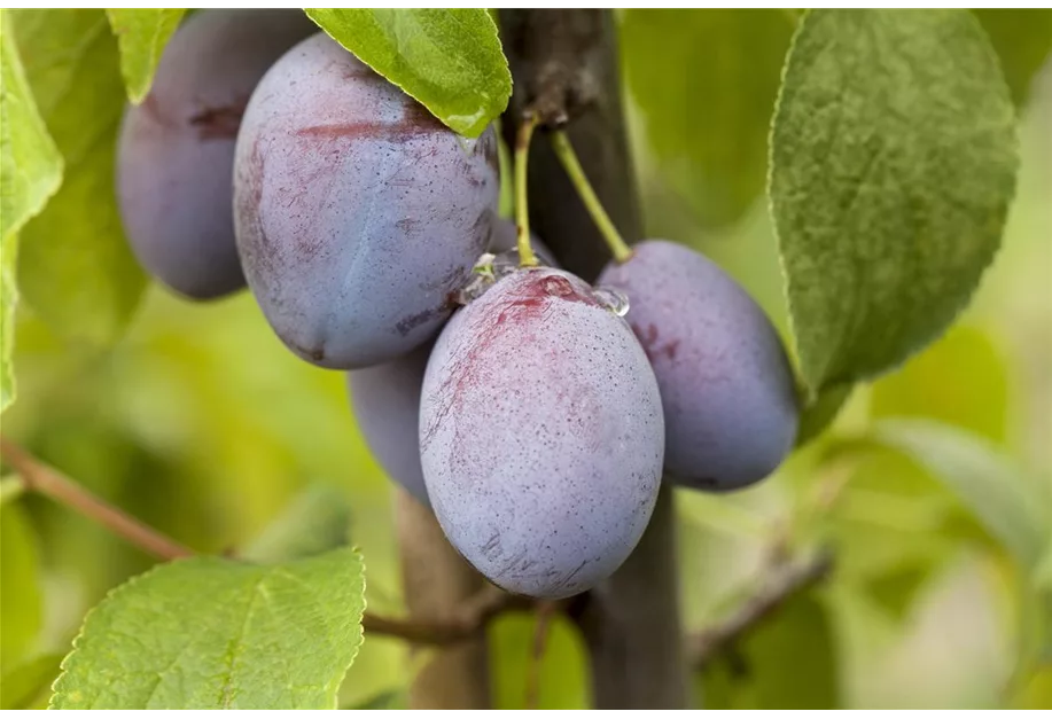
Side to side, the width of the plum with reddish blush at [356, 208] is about 3.9 centimetres.
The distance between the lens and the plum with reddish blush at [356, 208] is 26.3 centimetres.
